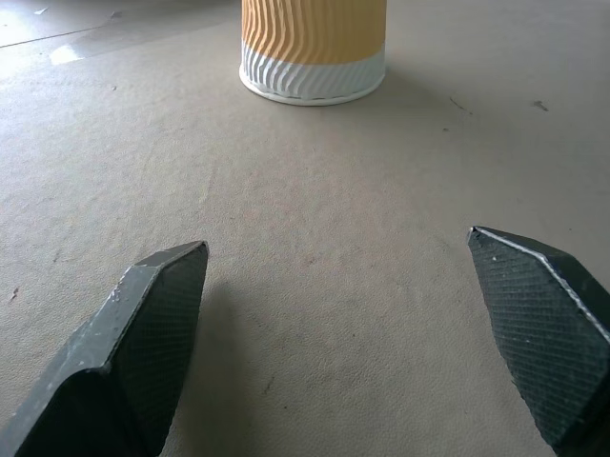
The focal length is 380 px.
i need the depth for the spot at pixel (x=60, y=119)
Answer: 162mm
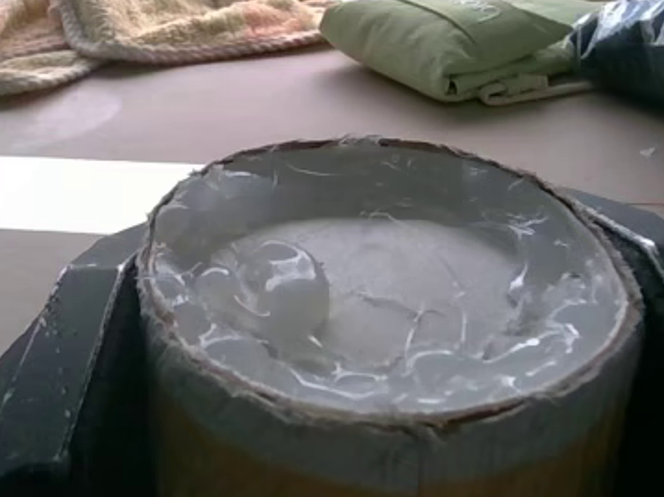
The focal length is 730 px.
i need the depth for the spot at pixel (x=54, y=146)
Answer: 339mm
